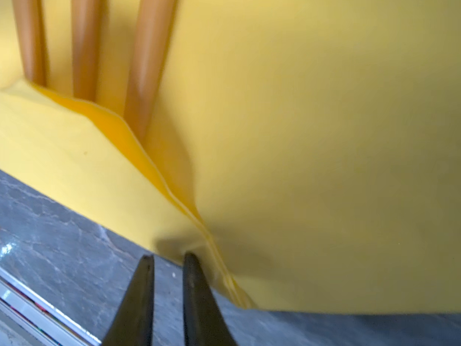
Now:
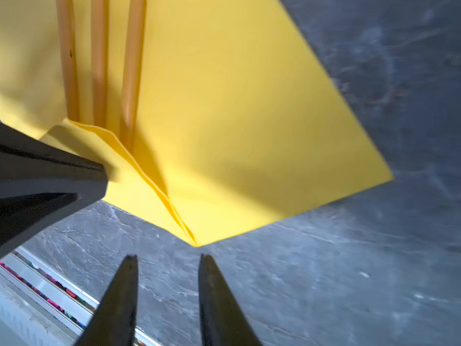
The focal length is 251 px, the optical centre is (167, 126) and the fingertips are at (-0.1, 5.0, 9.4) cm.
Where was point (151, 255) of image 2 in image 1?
[160, 296]
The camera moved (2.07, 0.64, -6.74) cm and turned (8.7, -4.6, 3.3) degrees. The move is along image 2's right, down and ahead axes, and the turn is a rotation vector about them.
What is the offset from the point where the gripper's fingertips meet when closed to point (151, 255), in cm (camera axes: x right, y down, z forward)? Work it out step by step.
Same point in image 1: (160, 296)
Lens distortion: small
Without the rotation = (160, 296) rotated by (-8.7, 4.6, -3.3) degrees = (193, 359)
Shift in y = 359 − 255 = 104 px
Pixels from centre = 359 − 126 = 233 px
Depth = (focal length × move down − pixels from centre × move ahead) ÷ shift = (251 × 0.64 − 233 × (-6.74)) ÷ 104 = (160.64 − (-1570.42)) ÷ 104 = 1731.06 ÷ 104 = 16.6 cm
Right of the camera ≈ -1.0 cm
Down from the camera ≈ 8.1 cm
Offset = (right, down, depth) − fingertips = (-1.0, 8.1, 16.6) − (-0.1, 5.0, 9.4) = (-0.9, 3.1, 7.2) cm
Between the fingers? no
